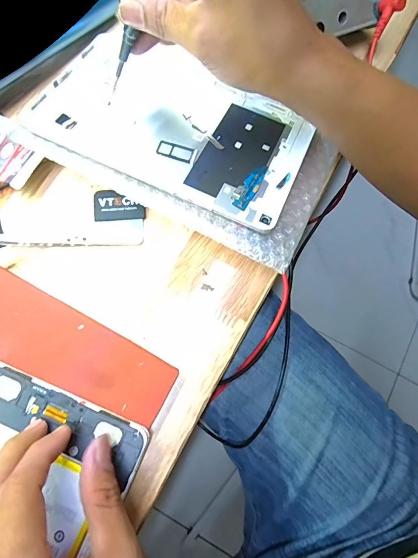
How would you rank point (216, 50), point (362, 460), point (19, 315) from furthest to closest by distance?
point (362, 460)
point (19, 315)
point (216, 50)

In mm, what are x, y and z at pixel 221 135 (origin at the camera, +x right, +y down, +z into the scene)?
(10, -117, 274)

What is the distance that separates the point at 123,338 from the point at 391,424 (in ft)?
0.90

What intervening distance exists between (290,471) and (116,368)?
0.630ft

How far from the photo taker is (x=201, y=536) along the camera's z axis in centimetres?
83.6

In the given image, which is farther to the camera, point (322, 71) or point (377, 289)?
point (377, 289)

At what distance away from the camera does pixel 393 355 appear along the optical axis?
38.31 inches

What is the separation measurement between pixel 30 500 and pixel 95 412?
2.56 inches

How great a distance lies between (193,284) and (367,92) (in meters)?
0.17

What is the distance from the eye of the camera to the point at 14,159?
0.857ft

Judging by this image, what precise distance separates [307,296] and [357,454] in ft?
2.53

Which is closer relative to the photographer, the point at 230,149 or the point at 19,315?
the point at 19,315

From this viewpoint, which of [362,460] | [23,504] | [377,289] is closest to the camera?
[23,504]

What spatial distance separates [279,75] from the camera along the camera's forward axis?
0.20 meters

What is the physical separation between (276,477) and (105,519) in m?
0.20

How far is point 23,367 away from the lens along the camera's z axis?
225mm

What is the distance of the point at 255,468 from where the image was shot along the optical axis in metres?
0.33

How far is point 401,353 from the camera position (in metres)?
0.97

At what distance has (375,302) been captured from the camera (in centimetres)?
101.8

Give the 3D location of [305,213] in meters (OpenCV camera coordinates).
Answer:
(0.074, -0.050, 0.258)

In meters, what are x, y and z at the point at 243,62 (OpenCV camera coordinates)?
(0.020, -0.129, 0.201)

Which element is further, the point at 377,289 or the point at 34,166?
the point at 377,289

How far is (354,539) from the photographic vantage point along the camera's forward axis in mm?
312
